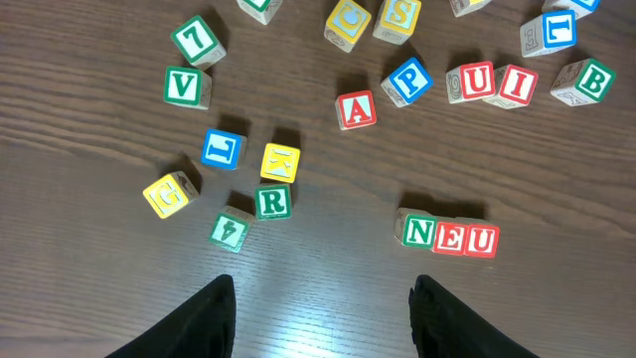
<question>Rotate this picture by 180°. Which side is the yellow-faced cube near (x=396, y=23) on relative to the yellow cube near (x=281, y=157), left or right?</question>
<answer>left</answer>
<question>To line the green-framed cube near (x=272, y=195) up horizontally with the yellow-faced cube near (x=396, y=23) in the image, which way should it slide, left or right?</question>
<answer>right</answer>
